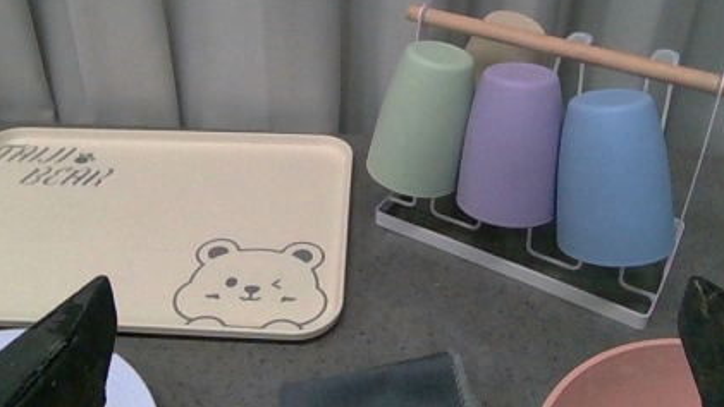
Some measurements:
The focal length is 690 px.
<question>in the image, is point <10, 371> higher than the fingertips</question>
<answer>no</answer>
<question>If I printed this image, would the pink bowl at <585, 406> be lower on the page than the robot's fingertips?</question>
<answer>yes</answer>
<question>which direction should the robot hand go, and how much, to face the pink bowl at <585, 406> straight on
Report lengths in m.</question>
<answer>0.123 to the right; 0.222 down</answer>
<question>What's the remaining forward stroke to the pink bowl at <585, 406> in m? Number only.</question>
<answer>0.158</answer>
